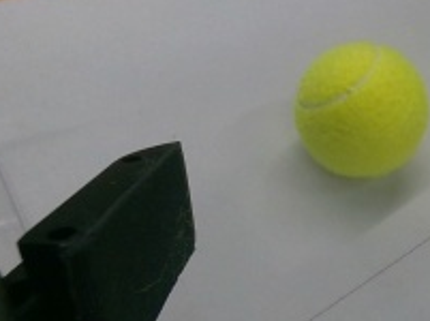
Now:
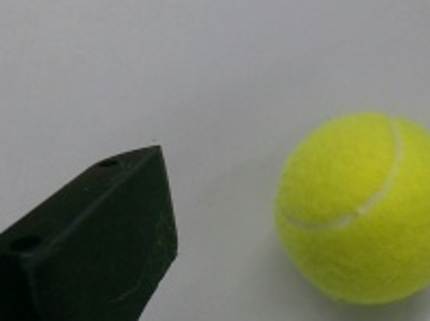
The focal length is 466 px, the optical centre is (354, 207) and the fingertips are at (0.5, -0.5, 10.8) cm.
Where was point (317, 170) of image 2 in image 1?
[325, 69]
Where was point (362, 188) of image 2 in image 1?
[354, 76]
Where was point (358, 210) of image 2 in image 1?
[350, 89]
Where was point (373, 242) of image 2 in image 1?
[360, 111]
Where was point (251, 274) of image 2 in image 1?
[274, 171]
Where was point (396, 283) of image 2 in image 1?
[378, 146]
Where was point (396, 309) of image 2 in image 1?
[383, 189]
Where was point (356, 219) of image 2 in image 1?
[349, 95]
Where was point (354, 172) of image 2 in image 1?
[348, 67]
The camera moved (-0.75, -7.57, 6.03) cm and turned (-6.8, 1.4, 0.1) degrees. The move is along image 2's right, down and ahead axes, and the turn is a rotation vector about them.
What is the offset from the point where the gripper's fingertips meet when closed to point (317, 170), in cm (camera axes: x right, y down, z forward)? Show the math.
In image 1: (325, 69)
Lens distortion: small
Without the rotation = (325, 69) rotated by (6.8, -1.4, -0.1) degrees = (312, 6)
Disparity in y = 6 - 170 = -164 px
Pixels from centre = 6 - 207 = -201 px
Depth = (focal length * move down - pixels from centre * move ahead) / disparity = (466 * (-7.57) - (-201) * 6.03) / (-164) = (-3527.62 - (-1212.03)) / (-164) = -2315.59 / (-164) = 14.1 cm
Right of the camera = (x - centre x) * depth / focal length = (317 - 354) * 14.1 / 466 = -1.1 cm
Down from the camera = (y - centre y) * depth / focal length = (170 - 207) * 14.1 / 466 = -1.1 cm
From the fingertips = (right, down, depth) - fingertips = (-1.1, -1.1, 14.1) - (0.5, -0.5, 10.8) = (-1.6, -0.6, 3.3) cm
Between the fingers? no
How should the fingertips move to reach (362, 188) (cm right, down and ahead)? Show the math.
In image 1: (354, 76)
Lens distortion: small
Without the rotation = (354, 76) rotated by (6.8, -1.4, -0.1) degrees = (342, 14)
Disparity in y = 14 - 188 = -174 px
Pixels from centre = 14 - 207 = -193 px
Depth = (focal length * move down - pixels from centre * move ahead) / disparity = (466 * (-7.57) - (-193) * 6.03) / (-174) = (-3527.62 - (-1163.79)) / (-174) = -2363.83 / (-174) = 13.6 cm
Right of the camera = (x - centre x) * depth / focal length = (362 - 354) * 13.6 / 466 = 0.2 cm
Down from the camera = (y - centre y) * depth / focal length = (188 - 207) * 13.6 / 466 = -0.6 cm
From the fingertips = (right, down, depth) - fingertips = (0.2, -0.6, 13.6) - (0.5, -0.5, 10.8) = (-0.3, -0.1, 2.8) cm
Between the fingers? no
